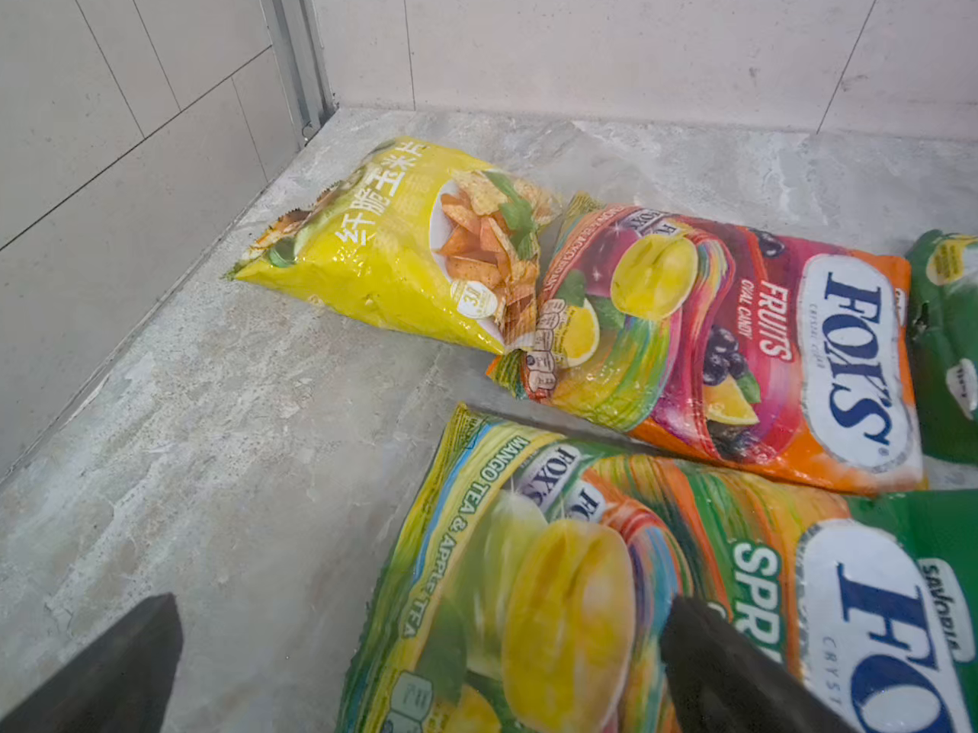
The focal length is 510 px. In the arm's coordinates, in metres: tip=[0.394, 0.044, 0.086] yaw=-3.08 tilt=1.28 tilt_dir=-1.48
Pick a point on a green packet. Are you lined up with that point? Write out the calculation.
Green packet: pixel (662, 556)
Spot straight below the gripper: (442, 689)
Error right in the picture ≈ 0.062 m
Error up in the picture ≈ 0.026 m
Picture right, in the arm's axes = (cos(yaw), sin(yaw)) = (cos(-3.08), sin(-3.08)) = (-0.998, -0.062)
Picture up, in the arm's axes = (-sin(yaw), cos(yaw)) = (0.062, -0.998)
Move = error right × picture right + error up × picture up = 0.062 × (-0.998, -0.062) + 0.026 × (0.062, -0.998) = (-0.060, -0.030) m
Target = tip + move = (0.394, 0.044) + (-0.060, -0.030) = (0.334, 0.014) m
Distance to move = √((-0.060)² + (-0.030)²) = 0.067 m
Lined up (within 0.02 m)? 0.067 ≥ 0.02, so no
